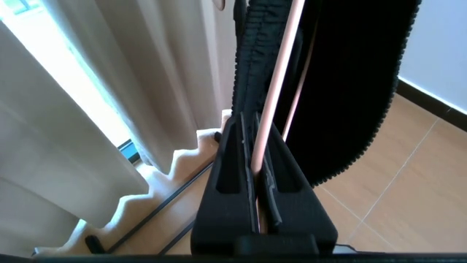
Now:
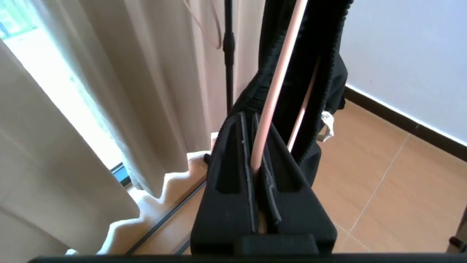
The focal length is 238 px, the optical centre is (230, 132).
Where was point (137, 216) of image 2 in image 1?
[146, 192]
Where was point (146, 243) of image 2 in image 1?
[155, 218]
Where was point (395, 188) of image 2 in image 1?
[417, 176]
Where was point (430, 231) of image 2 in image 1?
[453, 223]
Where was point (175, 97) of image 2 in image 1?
[183, 71]
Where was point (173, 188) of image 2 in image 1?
[182, 165]
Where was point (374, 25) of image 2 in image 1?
out of view
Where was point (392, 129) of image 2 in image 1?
[420, 112]
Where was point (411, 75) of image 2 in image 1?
[450, 51]
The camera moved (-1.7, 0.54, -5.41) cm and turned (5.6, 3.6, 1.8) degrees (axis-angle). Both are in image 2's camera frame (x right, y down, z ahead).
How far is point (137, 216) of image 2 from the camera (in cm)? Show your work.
Same point in image 1: (146, 192)
Lens distortion: small
Corrected for the turn = (146, 192) rotated by (-5.6, -3.6, -1.8) degrees = (128, 222)
Disparity in x = 128 - 137 = -9 px, too small to triangulate
Depth by eye: about 110.9 cm
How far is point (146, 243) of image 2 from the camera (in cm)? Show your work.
Same point in image 1: (155, 218)
Lens distortion: small
Corrected for the turn = (155, 218) rotated by (-5.6, -3.6, -1.8) degrees = (138, 250)
Disparity in x = 138 - 146 = -8 px, too small to triangulate
Depth by eye: about 105.3 cm
